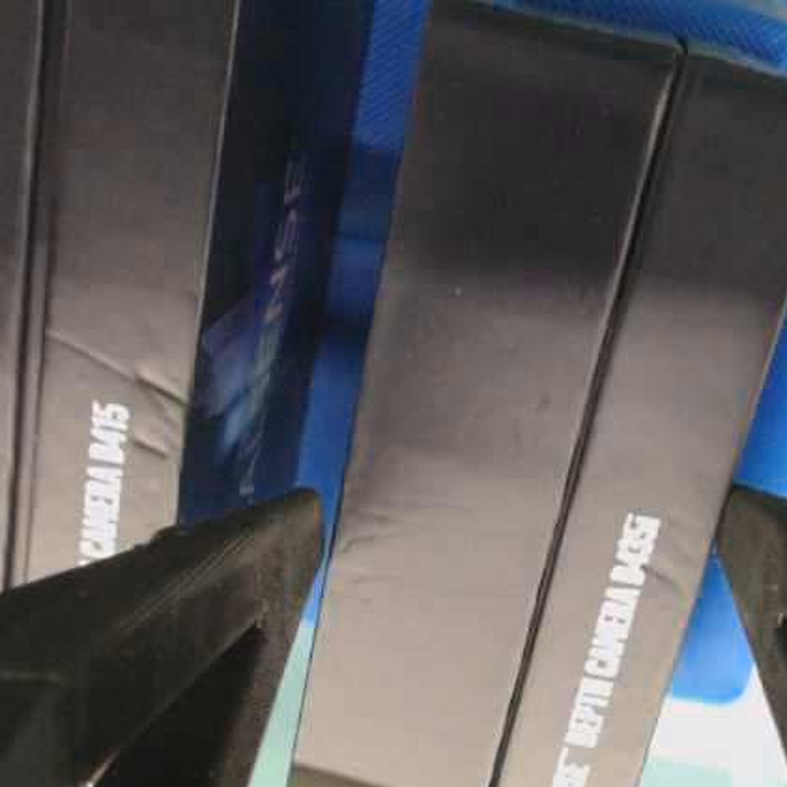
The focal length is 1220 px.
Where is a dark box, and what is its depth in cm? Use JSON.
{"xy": [535, 111], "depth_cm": 13.6}
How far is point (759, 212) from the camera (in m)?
0.14
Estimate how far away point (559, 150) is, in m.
0.14
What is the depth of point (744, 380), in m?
0.15
